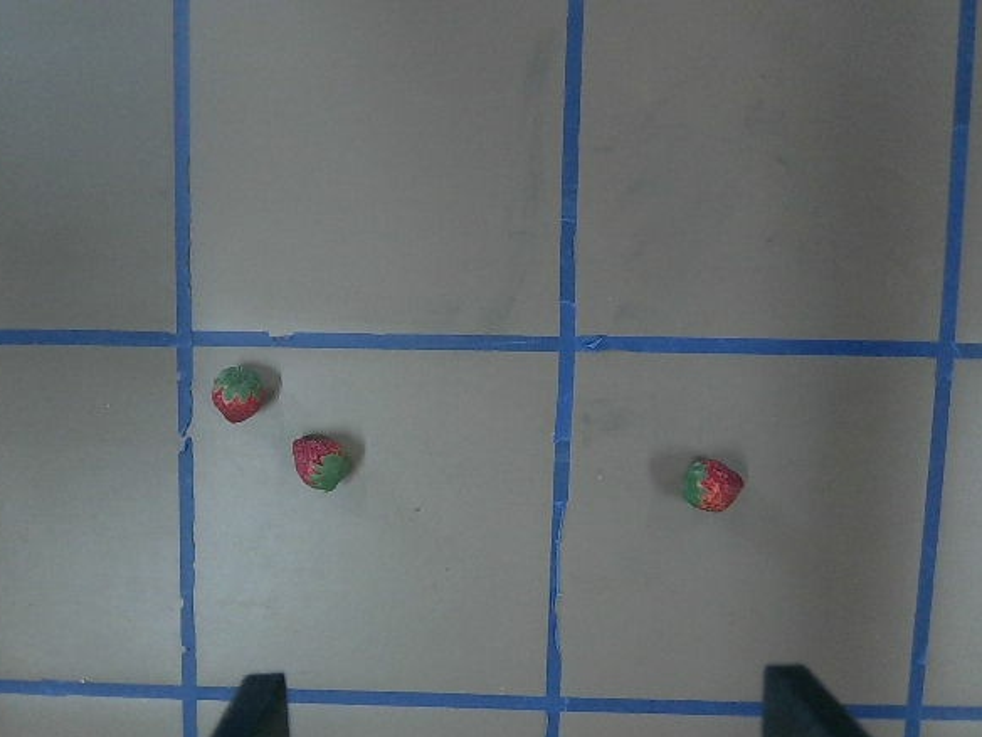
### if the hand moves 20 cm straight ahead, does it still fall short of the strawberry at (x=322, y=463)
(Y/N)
Y

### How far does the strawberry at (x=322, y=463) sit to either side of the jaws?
Close to 10.0 cm to the left.

